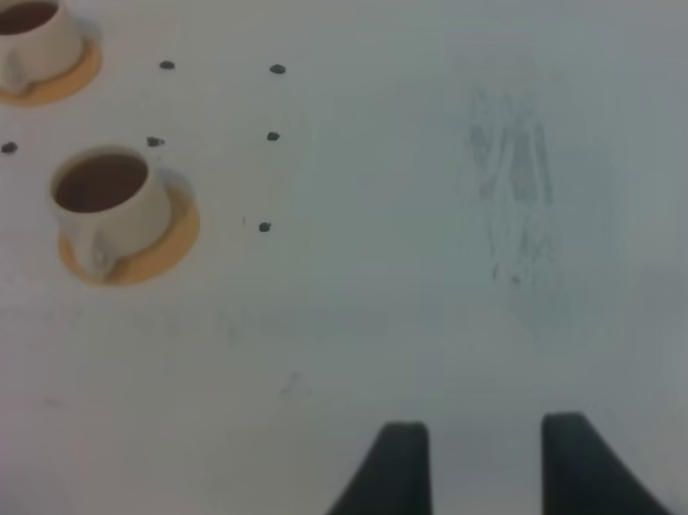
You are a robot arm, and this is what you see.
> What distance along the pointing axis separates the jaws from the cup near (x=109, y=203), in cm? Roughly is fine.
32
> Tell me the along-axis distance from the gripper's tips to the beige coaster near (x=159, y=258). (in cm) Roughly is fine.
31
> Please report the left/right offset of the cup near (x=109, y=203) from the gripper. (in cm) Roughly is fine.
18 left
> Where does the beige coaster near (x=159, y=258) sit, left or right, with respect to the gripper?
left
